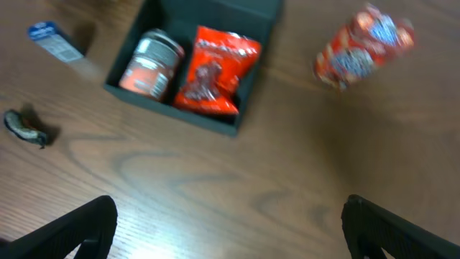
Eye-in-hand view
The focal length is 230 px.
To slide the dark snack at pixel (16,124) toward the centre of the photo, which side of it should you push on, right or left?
Left

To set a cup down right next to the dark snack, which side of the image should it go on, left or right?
Left

